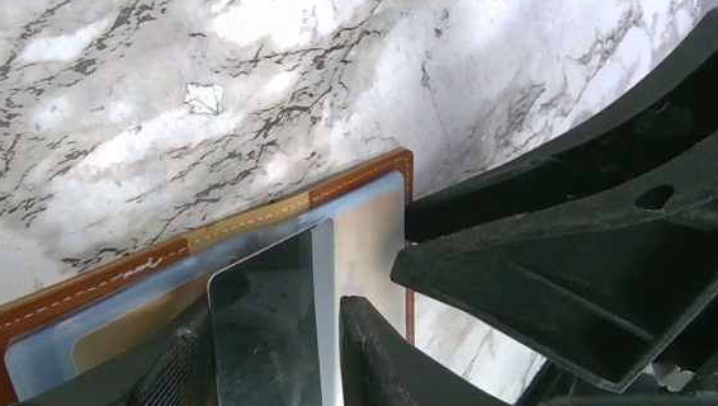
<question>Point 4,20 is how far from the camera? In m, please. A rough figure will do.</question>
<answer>0.10 meters</answer>
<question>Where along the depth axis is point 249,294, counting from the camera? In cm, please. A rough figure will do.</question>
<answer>15 centimeters</answer>
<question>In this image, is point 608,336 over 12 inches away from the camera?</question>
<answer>no</answer>
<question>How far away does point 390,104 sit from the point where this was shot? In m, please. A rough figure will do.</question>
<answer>0.20 meters</answer>
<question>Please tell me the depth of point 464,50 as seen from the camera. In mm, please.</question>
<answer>231 millimeters</answer>
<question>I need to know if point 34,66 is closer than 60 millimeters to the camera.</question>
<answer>no</answer>
